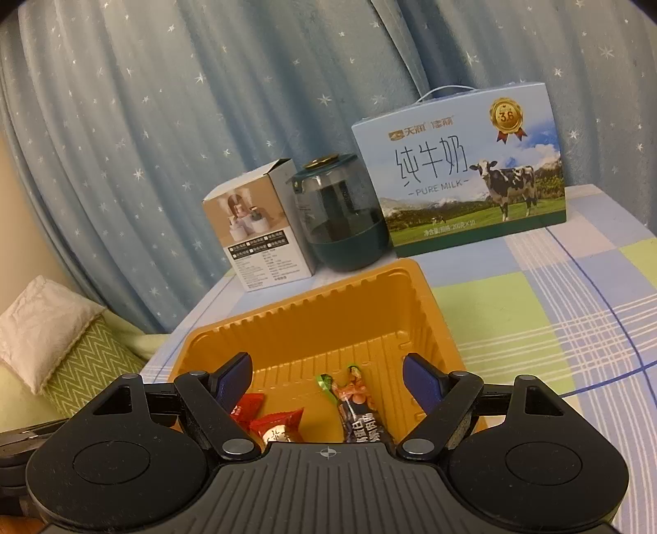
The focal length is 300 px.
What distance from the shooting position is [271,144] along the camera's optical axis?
1.992 ft

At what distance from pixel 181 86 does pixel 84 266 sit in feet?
2.997

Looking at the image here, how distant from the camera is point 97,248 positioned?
3.161ft

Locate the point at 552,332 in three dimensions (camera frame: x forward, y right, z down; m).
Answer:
(0.228, 0.209, 0.045)

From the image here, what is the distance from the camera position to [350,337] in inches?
12.52

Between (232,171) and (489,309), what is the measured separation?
61.6cm

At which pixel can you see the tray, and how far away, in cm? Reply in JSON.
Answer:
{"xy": [329, 316], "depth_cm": 31.1}

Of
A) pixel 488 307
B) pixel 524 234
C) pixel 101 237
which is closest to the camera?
pixel 488 307

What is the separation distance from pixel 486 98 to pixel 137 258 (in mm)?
1103

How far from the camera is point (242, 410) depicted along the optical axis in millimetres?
278

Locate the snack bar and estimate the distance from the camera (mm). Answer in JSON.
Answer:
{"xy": [357, 407], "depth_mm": 228}

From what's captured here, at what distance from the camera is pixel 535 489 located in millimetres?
37

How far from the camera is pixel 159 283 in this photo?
99.8cm

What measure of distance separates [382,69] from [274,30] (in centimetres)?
29.4

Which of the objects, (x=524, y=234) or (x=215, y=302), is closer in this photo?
(x=524, y=234)

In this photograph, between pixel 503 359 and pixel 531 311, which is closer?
pixel 503 359

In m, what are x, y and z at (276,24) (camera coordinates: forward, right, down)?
(0.487, -0.112, -0.571)

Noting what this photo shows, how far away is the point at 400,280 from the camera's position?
286 mm

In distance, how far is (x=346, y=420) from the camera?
0.744 feet
